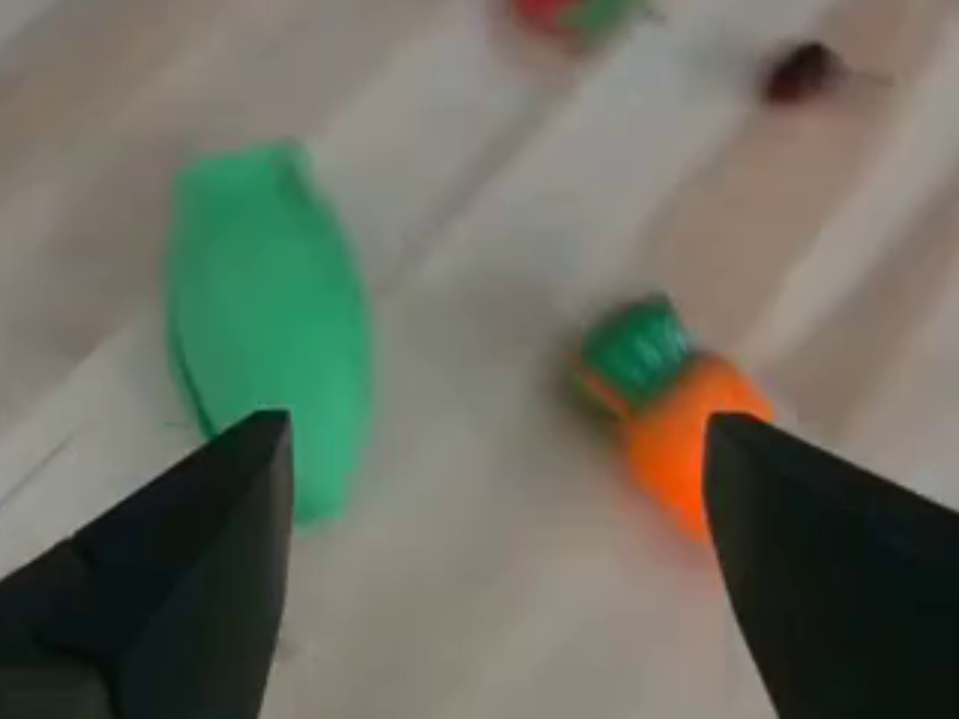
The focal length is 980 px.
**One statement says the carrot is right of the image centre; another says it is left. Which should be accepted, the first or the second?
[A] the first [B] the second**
[A] the first

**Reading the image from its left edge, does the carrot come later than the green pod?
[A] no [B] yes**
[B] yes

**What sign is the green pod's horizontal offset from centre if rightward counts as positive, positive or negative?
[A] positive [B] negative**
[B] negative

